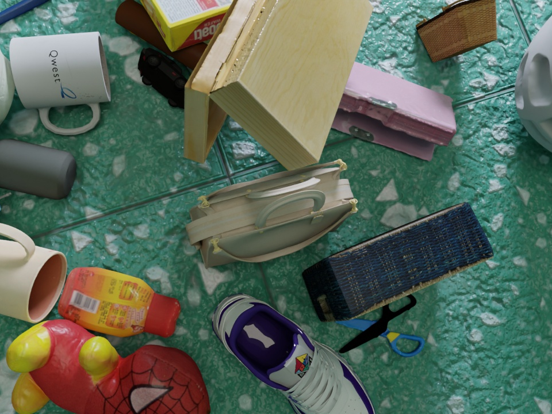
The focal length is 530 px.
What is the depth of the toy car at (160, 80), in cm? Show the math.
Endpoints: (144, 48), (182, 108)
Real span ≈ 9.2 cm
Span in the image = √((182 − 144)² + (108 − 48)²) = 71 px
Distance from the camera = focal length × real span ÷ span in the image = 530 × 9.2 ÷ 71 = 68.7 cm
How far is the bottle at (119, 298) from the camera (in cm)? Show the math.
Endpoints: (62, 290), (176, 320)
Real span ≈ 13.9 cm
Span in the image = √((176 − 62)² + (320 − 290)²) = 118 px
Distance from the camera = focal length × real span ÷ span in the image = 530 × 13.9 ÷ 118 = 62.4 cm
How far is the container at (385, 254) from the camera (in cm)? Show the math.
Endpoints: (311, 300), (482, 227)
Real span ≈ 22.3 cm
Span in the image = √((482 − 311)² + (300 − 227)²) = 186 px
Distance from the camera = focal length × real span ÷ span in the image = 530 × 22.3 ÷ 186 = 63.5 cm
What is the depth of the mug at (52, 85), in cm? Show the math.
Endpoints: (63, 34), (63, 135)
Real span ≈ 12.3 cm
Span in the image = 135 − 34 = 101 px
Distance from the camera = focal length × real span ÷ span in the image = 530 × 12.3 ÷ 101 = 64.5 cm
